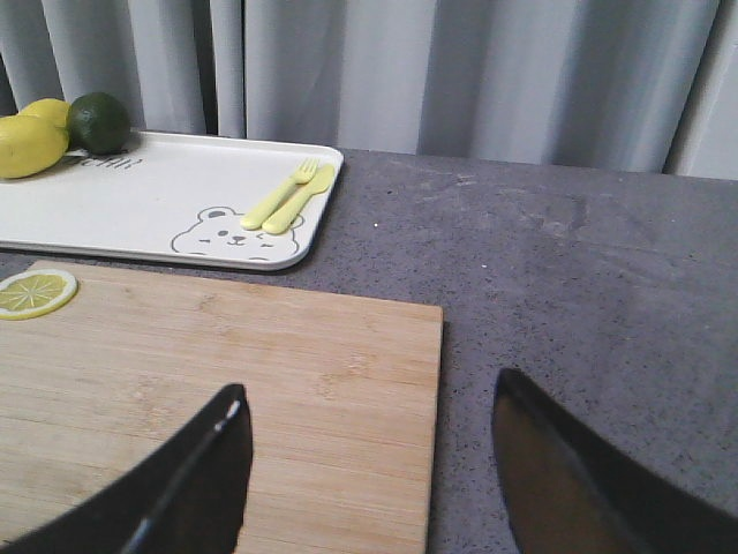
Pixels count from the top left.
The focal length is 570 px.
If this photo were rotated 180 degrees, which side would the bear drawing be on, right or left?
Options: left | right
Answer: right
Sorting the image centre and the cutting board near (104, 375) by x descending, which comes first, the object or the centre?
Options: the centre | the object
Answer: the centre
Moving the bear drawing away from the photo's centre by pushing: which side is the pusher on, left or right?
Options: right | left
Answer: right
